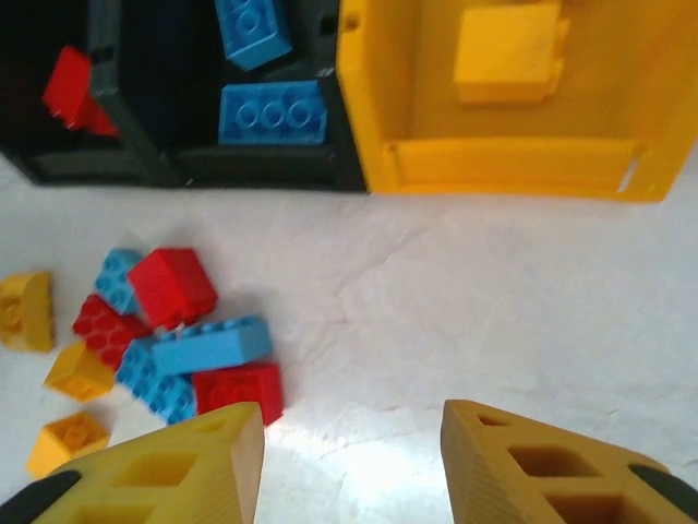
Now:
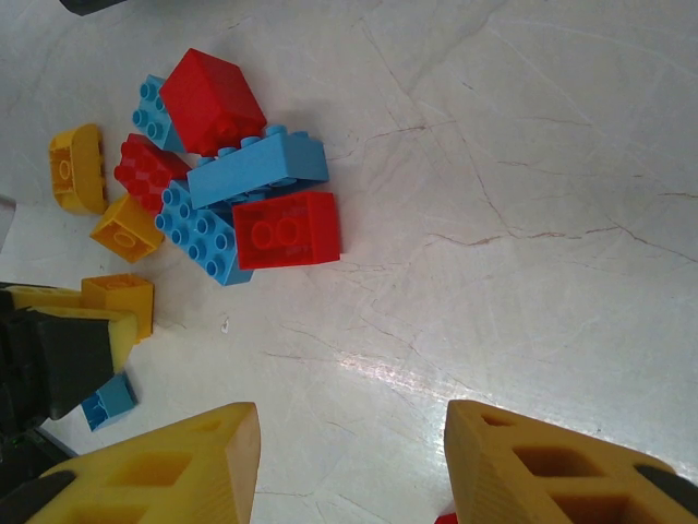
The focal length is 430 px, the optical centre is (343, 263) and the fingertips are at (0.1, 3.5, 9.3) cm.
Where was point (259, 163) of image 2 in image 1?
[219, 349]
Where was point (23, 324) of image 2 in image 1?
out of view
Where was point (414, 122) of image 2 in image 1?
[339, 317]
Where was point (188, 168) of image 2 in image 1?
[148, 333]
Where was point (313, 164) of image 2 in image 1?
[261, 344]
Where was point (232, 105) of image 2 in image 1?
[193, 293]
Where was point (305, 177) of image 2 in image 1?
[256, 356]
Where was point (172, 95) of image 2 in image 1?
[140, 281]
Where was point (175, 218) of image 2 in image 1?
[135, 376]
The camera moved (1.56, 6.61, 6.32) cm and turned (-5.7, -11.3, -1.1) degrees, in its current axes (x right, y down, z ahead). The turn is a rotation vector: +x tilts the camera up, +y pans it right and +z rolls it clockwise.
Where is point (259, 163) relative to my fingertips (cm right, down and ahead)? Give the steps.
Match in image 1: (219, 349)
Lens distortion: small
Without the rotation = (219, 349) rotated by (5.7, 11.3, 1.1) degrees = (307, 301)
Disparity in y = 301 - 163 = 138 px
Pixels from centre = 301 - 263 = 38 px
Depth = (focal length · move down - pixels from centre · move ahead) / disparity = (430 · 6.61 - 38 · 6.32) / 138 = (2842.3 - 240.16) / 138 = 2602.14 / 138 = 18.9 cm
Right of the camera = (x - centre x) · depth / focal length = (259 - 343) · 18.9 / 430 = -3.7 cm
Down from the camera = (y - centre y) · depth / focal length = (163 - 263) · 18.9 / 430 = -4.4 cm
Offset = (right, down, depth) - fingertips = (-3.7, -4.4, 18.9) - (0.1, 3.5, 9.3) = (-3.8, -7.9, 9.6) cm
Would the fingertips close on that exact spot? no
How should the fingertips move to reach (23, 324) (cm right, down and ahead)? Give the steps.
Match in image 1: out of view, so can't triangulate
Depth by eye ≈ 21.5 cm
Right of the camera ≈ -16.2 cm
Down from the camera ≈ 3.1 cm
Offset = (right, down, depth) - fingertips = (-16.2, 3.1, 21.5) - (0.1, 3.5, 9.3) = (-16.3, -0.4, 12.2) cm
Would the fingertips close on that exact spot? no
